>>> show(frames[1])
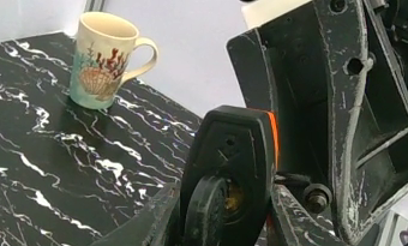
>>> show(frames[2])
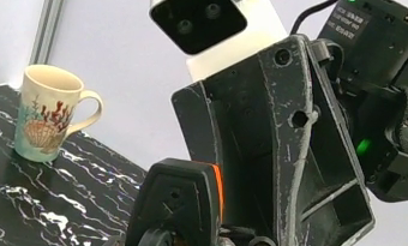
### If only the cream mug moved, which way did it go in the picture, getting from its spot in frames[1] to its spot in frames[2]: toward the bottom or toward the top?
Toward the bottom.

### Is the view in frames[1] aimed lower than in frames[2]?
Yes.

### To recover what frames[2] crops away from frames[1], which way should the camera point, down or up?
Down.

